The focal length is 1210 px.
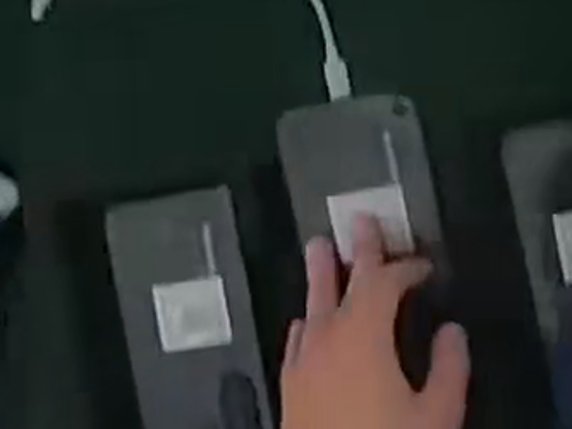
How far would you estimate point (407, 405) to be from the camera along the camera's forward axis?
55.1 centimetres

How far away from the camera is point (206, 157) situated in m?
0.667

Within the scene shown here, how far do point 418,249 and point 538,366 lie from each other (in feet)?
0.294

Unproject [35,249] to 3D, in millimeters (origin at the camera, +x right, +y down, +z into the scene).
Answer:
(-141, 20, 694)

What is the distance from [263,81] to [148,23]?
0.226 feet

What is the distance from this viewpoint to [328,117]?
63.3 cm

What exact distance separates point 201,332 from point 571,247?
209mm

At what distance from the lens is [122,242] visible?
0.681 m

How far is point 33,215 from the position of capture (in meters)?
0.687

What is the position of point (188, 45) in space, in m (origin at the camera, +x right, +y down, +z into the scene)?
(-0.052, -0.091, 0.651)

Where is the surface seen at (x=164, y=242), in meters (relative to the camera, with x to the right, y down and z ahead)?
(-0.068, 0.016, 0.680)

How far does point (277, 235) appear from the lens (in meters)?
0.661

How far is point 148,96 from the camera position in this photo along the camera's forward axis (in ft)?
2.173

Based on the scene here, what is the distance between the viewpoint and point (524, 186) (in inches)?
24.93

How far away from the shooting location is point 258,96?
648mm

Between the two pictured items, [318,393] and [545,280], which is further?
[545,280]

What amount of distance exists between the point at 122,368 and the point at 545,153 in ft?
0.864

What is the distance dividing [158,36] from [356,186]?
0.133 meters

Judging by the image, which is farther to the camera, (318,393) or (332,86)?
(332,86)

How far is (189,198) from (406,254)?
126mm

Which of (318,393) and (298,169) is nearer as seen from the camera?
(318,393)
